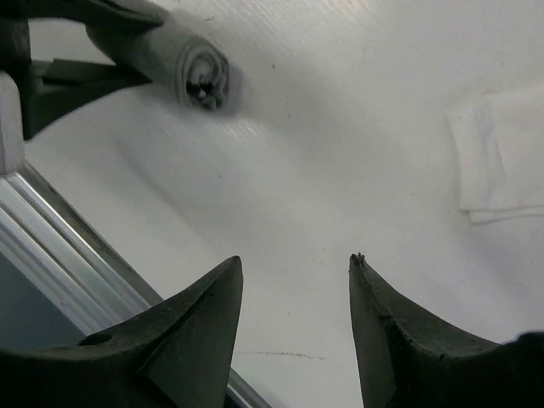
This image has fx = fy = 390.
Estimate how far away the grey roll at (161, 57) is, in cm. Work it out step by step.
Actual span ~ 4.1 cm
Edge pixels: (149, 77), (182, 25)
Span in the image = sqrt((182 - 149)**2 + (77 - 25)**2) = 62 px
Distance from the camera = focal length * actual span / span in the image = 390 * 4.1 / 62 = 25.8 cm
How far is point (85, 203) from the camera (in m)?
0.376
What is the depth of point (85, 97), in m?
0.238
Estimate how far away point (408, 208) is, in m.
0.316
